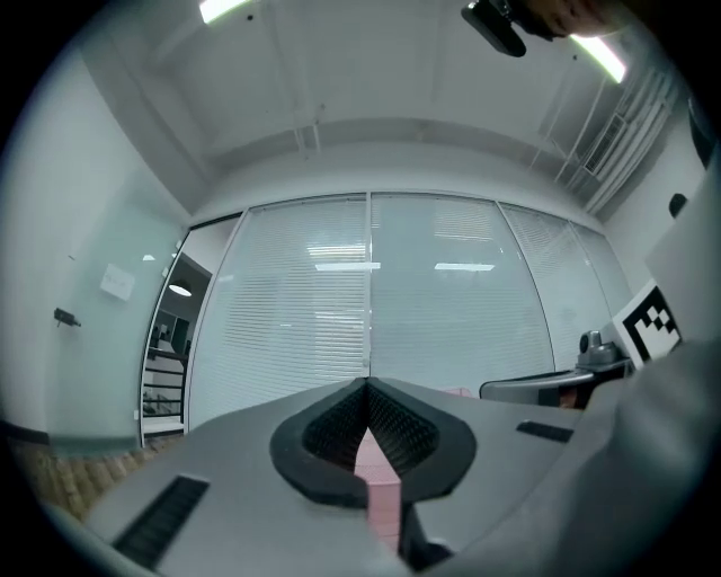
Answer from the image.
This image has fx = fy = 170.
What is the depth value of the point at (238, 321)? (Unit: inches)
It's about 33.3 in away.
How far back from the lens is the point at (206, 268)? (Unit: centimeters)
184.7 cm or so.
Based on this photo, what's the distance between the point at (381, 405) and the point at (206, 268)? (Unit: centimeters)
Close to 280.5 cm.
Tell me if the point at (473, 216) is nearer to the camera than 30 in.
Nope
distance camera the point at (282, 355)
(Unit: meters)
Estimated at 0.758 m.
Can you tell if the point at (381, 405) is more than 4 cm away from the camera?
Yep
